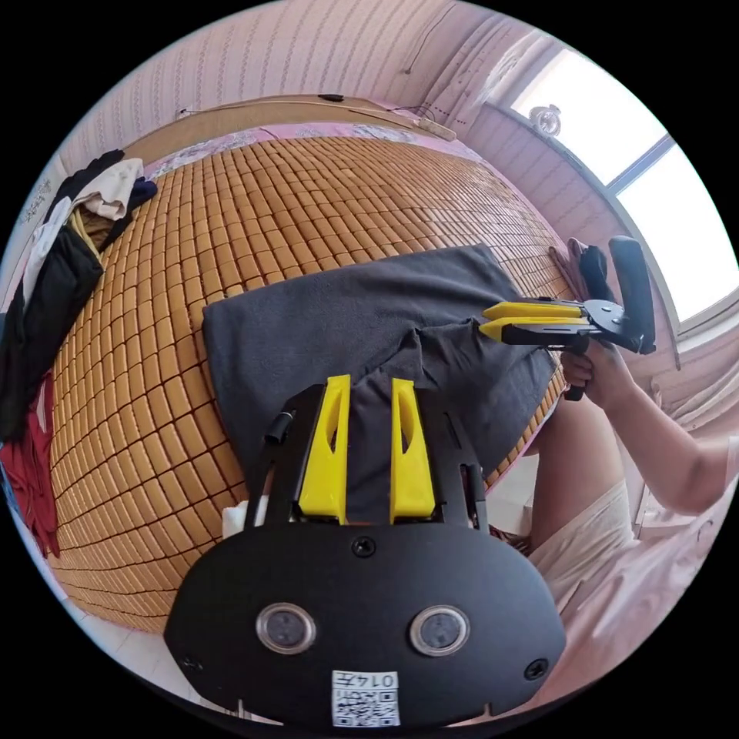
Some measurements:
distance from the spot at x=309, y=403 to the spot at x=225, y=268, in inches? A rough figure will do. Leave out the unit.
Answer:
9
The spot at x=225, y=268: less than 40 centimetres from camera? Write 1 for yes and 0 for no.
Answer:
1
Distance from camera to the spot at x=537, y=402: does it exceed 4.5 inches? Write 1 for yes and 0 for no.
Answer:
1
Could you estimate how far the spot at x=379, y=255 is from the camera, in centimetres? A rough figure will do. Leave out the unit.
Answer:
25
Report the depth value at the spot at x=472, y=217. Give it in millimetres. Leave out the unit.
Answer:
360
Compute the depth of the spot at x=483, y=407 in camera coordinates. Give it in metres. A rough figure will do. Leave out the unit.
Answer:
0.24
